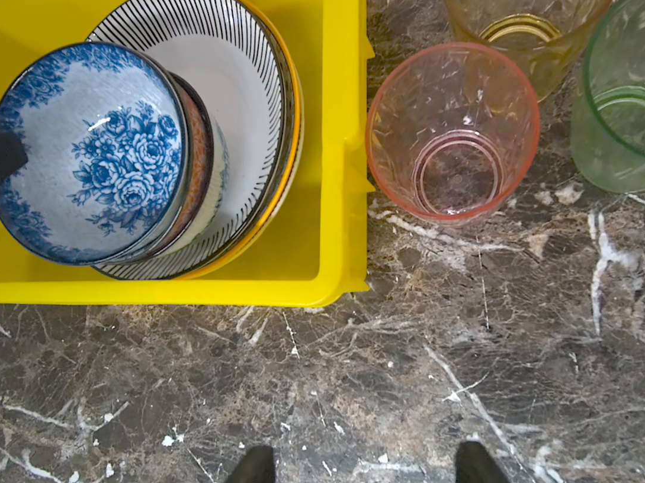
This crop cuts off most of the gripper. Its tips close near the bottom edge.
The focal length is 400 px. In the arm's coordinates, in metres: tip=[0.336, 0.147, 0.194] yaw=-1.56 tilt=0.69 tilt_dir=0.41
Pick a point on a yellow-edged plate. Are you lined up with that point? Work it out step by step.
Yellow-edged plate: pixel (292, 133)
Where the gripper would land if lowered straight down: (444, 363)
Gap right in the image ≈ -0.086 m
Gap up in the image ≈ 0.138 m
Image right, in the arm's axes = (cos(yaw), sin(yaw)) = (cos(-1.56), sin(-1.56)) = (0.011, -1.000)
Image up, in the arm's axes = (-sin(yaw), cos(yaw)) = (1.000, 0.011)
Move = gap right * image right + gap up * image up = -0.086 * (0.011, -1.000) + 0.138 * (1.000, 0.011) = (0.137, 0.088) m
Goal = tip + move = (0.336, 0.147) + (0.137, 0.088) = (0.473, 0.235) m
Length of the move = sqrt(0.137^2 + 0.088^2) = 0.163 m
Lined up (within 0.02 m)? 0.163 >= 0.02, so no
